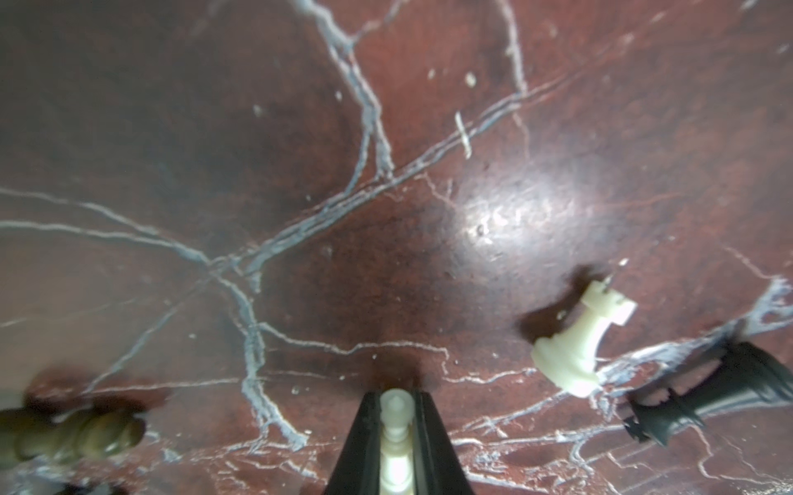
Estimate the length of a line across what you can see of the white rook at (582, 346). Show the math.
True span ≈ 2.9 cm
Endpoints: (550, 381), (628, 298)
Span in the image = √((628 − 550)² + (381 − 298)²) = 114 px
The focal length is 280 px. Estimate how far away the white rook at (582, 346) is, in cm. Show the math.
Depth = focal length × true span / span in the image = 280 × 2.9 / 114 = 7.1 cm
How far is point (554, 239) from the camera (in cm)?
7.4
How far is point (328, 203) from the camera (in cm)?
6.7
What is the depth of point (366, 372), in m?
0.094
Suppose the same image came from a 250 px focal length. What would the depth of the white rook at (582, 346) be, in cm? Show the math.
Depth = focal length × true span / span in the image = 250 × 2.9 / 114 = 6.4 cm
